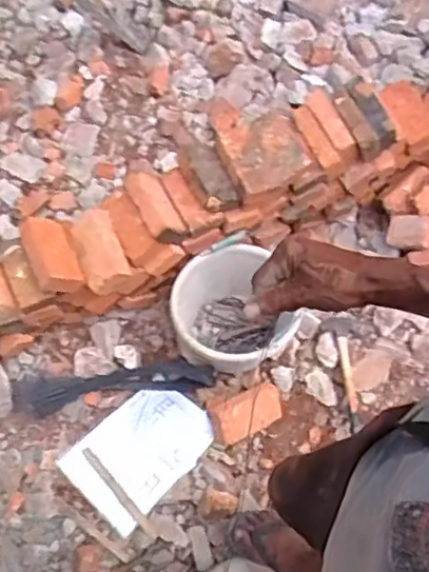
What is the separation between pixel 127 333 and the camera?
4.693 feet

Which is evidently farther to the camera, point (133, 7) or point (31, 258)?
point (133, 7)

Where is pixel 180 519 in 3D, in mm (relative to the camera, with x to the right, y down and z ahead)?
(-71, 502, 1288)

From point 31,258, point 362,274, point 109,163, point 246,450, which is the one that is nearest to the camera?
point 362,274

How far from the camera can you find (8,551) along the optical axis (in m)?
1.215

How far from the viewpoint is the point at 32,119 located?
1594 millimetres

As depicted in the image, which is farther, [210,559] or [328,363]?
[328,363]

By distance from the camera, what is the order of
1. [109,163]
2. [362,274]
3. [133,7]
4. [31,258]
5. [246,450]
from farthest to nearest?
1. [133,7]
2. [109,163]
3. [246,450]
4. [31,258]
5. [362,274]

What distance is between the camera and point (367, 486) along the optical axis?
469mm

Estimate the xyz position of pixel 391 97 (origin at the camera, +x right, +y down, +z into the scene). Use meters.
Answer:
(0.396, -0.418, 1.364)

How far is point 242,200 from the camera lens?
123.0cm

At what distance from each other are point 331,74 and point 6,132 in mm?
886

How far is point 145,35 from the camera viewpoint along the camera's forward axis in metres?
1.714

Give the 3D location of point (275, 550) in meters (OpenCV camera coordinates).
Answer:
(0.124, 0.535, 1.206)

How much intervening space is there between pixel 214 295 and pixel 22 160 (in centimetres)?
61.5

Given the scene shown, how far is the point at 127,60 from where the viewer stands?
1677mm

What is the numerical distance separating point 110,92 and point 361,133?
715mm

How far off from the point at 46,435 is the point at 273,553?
21.29 inches

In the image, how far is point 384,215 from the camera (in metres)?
1.548

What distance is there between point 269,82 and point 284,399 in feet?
2.853

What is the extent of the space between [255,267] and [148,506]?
0.559 meters

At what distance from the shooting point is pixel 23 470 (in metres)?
1.289

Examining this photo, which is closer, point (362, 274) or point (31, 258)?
point (362, 274)
